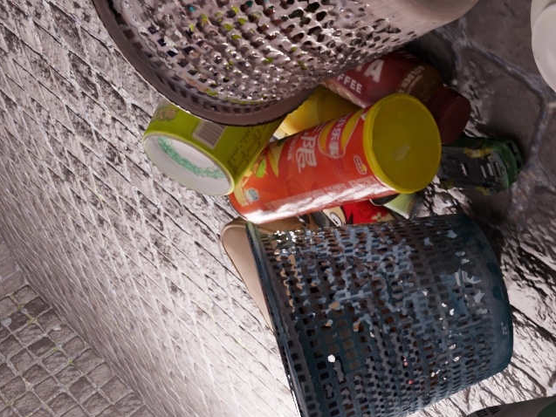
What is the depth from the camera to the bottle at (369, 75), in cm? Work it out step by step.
Edges: (284, 120), (469, 119)
Real size parallel to the image plane ≈ 15.1 cm
Size in the image = √((469 - 284)² + (120 - 119)²) = 185 px
Focal length ≈ 800 px
Distance from the camera = focal length × real size / size in the image = 800 × 15.1 / 185 = 65.3 cm
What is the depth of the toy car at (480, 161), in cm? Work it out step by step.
Edges: (440, 164), (522, 164)
Real size parallel to the image plane ≈ 6.7 cm
Size in the image = 522 - 440 = 82 px
Distance from the camera = focal length × real size / size in the image = 800 × 6.7 / 82 = 65.4 cm
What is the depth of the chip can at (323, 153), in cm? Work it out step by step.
Edges: (234, 209), (437, 127)
Real size parallel to the image plane ≈ 18.0 cm
Size in the image = √((437 - 234)² + (209 - 127)²) = 219 px
Distance from the camera = focal length × real size / size in the image = 800 × 18.0 / 219 = 65.8 cm
